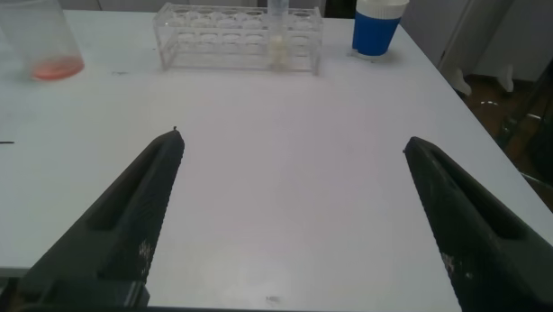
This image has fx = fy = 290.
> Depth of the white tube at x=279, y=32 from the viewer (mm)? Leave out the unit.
421
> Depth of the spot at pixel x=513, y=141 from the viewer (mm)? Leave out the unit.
1375
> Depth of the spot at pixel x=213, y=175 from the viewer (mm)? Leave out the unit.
294
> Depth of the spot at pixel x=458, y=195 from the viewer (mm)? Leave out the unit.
89
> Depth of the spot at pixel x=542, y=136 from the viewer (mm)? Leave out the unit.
1243
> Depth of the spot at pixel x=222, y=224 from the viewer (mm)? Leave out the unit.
256
